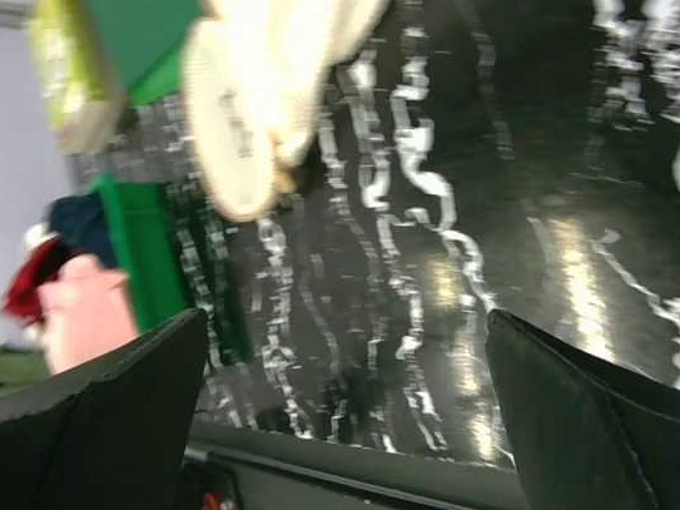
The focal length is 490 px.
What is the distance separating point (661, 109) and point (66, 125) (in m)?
0.65

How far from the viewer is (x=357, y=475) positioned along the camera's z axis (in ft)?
1.27

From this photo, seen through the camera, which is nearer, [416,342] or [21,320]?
[416,342]

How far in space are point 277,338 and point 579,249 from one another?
0.907ft

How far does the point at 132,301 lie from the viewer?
1.704 feet

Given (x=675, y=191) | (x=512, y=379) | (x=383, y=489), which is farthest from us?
(x=383, y=489)

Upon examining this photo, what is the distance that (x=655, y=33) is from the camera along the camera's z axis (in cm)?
19.2

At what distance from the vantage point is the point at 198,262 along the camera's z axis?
0.52 meters

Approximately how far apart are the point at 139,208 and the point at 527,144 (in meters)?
0.44

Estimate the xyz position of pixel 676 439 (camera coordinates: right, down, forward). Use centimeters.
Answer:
(4.3, 2.4, 6.1)

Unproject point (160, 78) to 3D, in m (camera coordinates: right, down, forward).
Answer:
(-0.185, -0.182, 0.508)

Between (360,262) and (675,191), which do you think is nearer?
(675,191)

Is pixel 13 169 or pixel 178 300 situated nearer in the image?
pixel 178 300

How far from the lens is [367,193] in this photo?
32.4 centimetres

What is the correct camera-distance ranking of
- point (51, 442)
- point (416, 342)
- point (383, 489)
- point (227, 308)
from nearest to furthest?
point (51, 442) < point (416, 342) < point (383, 489) < point (227, 308)

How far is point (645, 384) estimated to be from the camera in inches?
3.41

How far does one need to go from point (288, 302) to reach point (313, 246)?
2.51 inches

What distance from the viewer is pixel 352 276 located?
1.141ft

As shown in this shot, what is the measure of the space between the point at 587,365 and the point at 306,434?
365 mm

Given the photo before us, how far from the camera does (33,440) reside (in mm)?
69

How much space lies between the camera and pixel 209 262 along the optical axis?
503 mm

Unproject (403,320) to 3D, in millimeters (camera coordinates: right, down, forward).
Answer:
(42, 42, 318)

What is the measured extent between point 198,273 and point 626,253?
1.377ft
